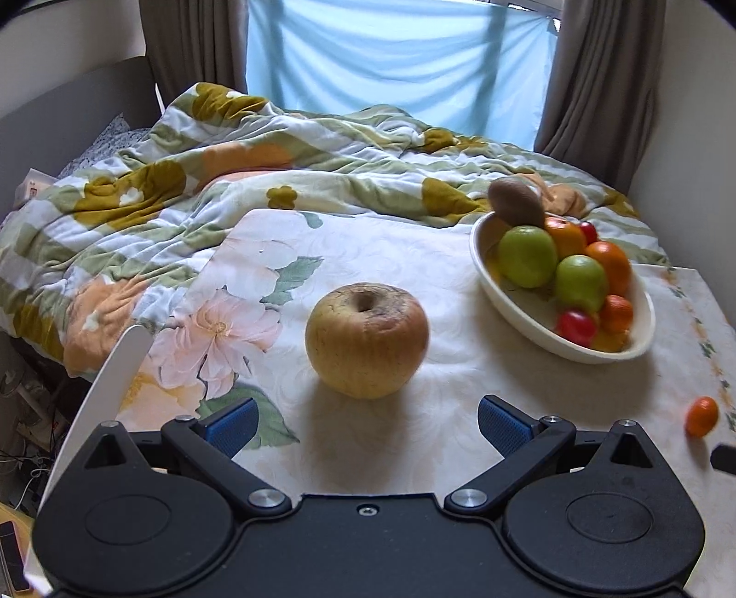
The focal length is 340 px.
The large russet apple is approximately 6.8 cm in width.
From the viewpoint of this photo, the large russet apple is 17.5 cm away.
